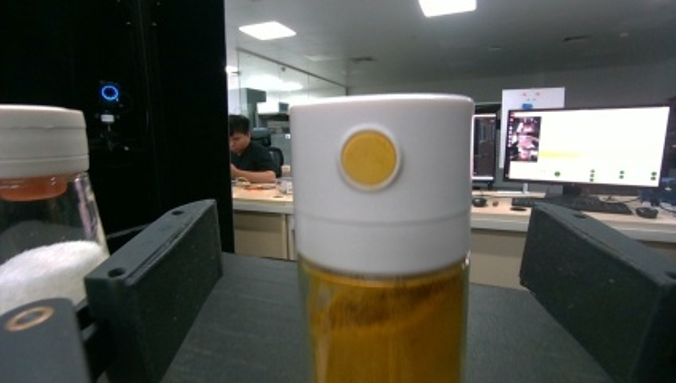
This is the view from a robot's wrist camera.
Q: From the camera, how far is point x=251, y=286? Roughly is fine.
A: About 29 centimeters.
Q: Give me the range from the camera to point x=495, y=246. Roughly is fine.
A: About 121 centimeters.
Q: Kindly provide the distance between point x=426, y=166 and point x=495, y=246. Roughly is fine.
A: About 125 centimeters.
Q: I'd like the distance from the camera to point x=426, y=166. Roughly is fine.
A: About 9 centimeters.
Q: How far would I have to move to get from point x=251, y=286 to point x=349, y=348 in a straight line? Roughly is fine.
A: About 20 centimeters.
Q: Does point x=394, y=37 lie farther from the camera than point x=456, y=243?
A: Yes.
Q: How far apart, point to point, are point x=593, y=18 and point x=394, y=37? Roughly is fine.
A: About 210 centimeters.
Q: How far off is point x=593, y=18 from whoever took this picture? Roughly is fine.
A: About 362 centimeters.
